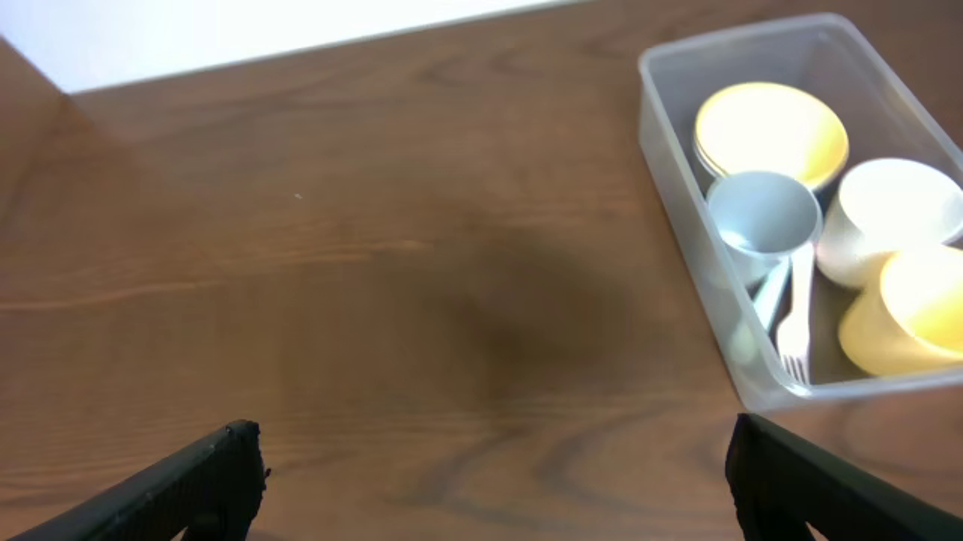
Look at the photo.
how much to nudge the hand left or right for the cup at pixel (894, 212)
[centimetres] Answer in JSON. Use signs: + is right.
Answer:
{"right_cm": 28.9}
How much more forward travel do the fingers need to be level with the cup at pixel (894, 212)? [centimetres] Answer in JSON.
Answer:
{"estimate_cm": 25.5}
